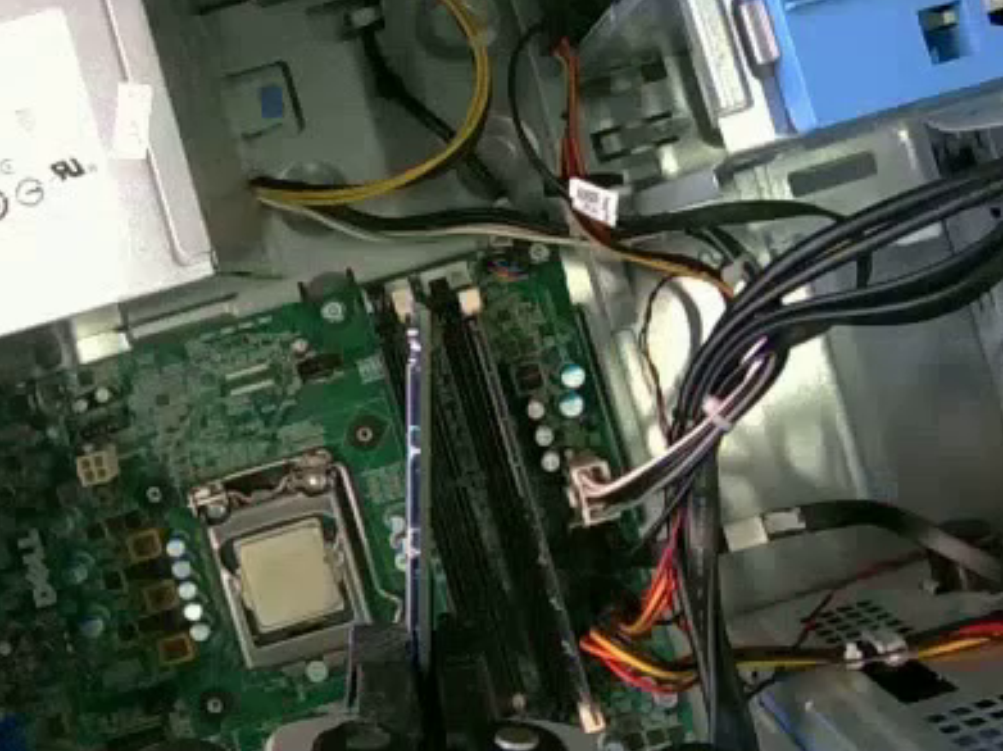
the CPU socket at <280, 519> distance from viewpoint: 34.3 cm
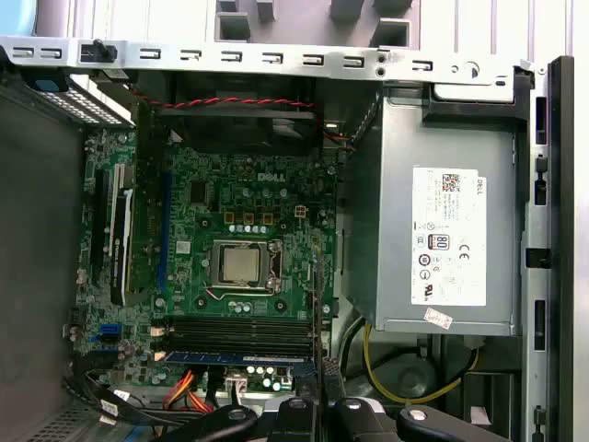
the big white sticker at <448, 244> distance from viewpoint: 20.6 cm
